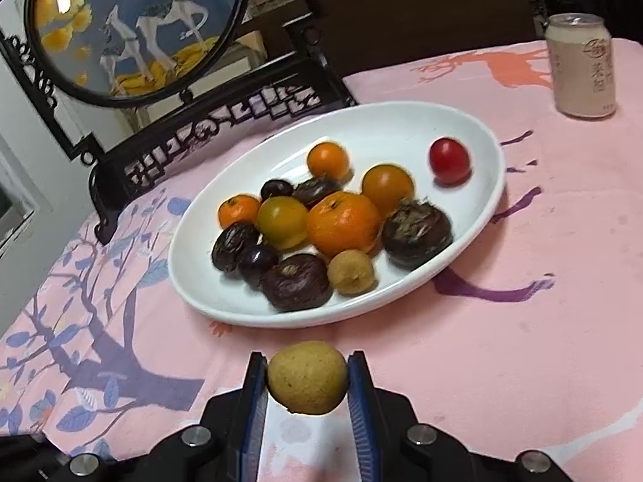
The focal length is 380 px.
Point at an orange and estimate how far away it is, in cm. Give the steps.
Position in the image: (344, 223)
Edge pixels: (307, 229), (381, 216)
Apparent size = sqrt((381 - 307)^2 + (229 - 216)^2) = 75 px
Actual size: about 4.5 cm
Distance = focal length * actual size / apparent size = 380 * 4.5 / 75 = 22.8 cm
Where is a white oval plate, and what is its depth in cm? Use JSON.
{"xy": [399, 133], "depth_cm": 32.1}
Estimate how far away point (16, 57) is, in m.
0.349
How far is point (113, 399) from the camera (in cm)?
24.1
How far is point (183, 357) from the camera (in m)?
0.246
